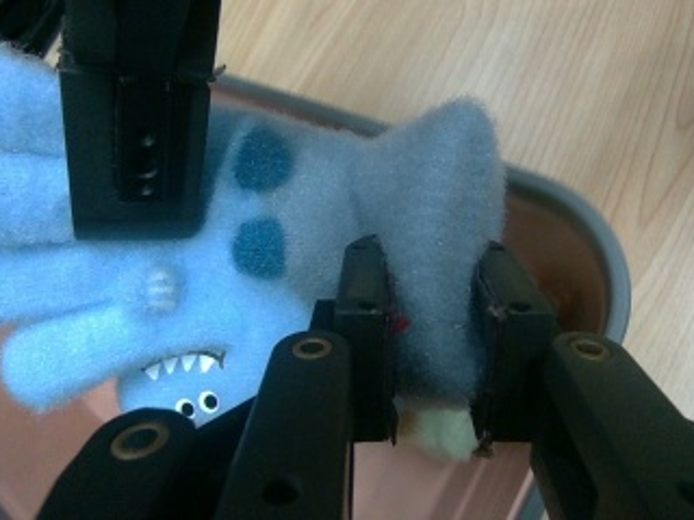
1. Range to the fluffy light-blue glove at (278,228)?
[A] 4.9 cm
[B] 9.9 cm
[B] 9.9 cm
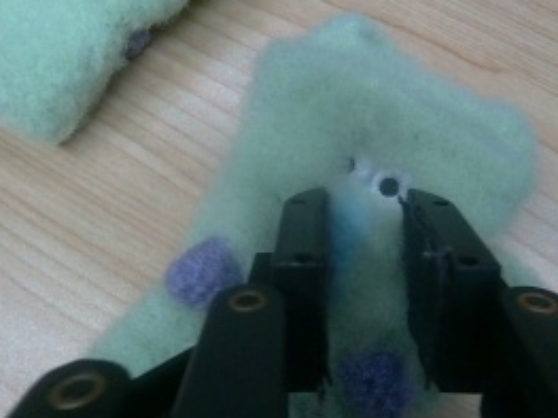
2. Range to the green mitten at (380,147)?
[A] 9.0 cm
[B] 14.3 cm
[A] 9.0 cm
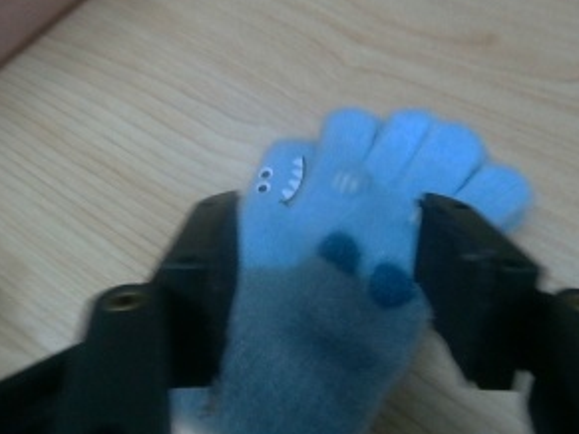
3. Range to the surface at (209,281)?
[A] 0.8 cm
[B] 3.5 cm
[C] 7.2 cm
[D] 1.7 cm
[C] 7.2 cm
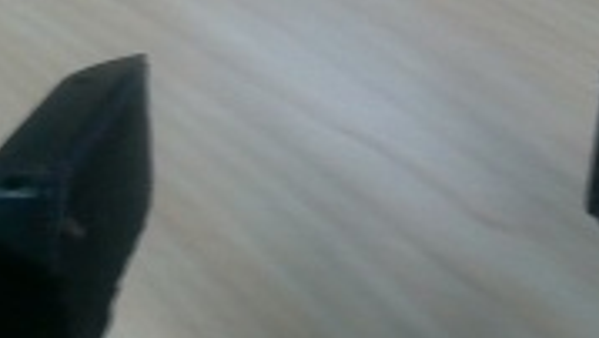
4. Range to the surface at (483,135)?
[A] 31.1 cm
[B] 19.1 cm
[B] 19.1 cm
